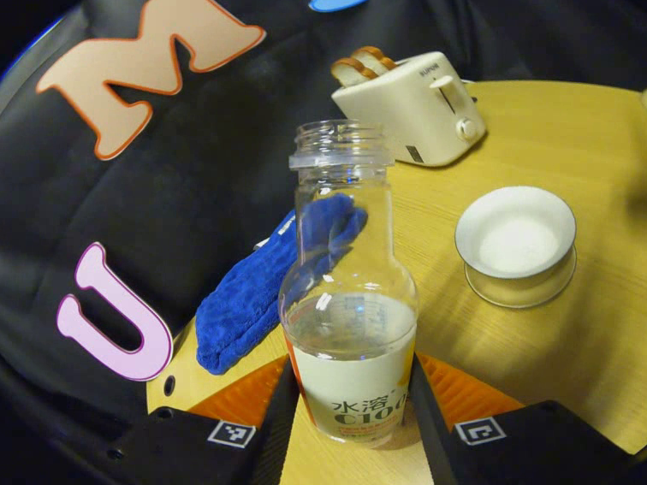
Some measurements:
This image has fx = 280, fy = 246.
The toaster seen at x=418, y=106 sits 0.269 metres from the camera.
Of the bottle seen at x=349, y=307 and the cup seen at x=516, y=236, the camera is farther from the cup.
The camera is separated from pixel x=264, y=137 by 0.438 metres.
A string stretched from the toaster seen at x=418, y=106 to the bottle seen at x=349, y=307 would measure 0.290 metres.
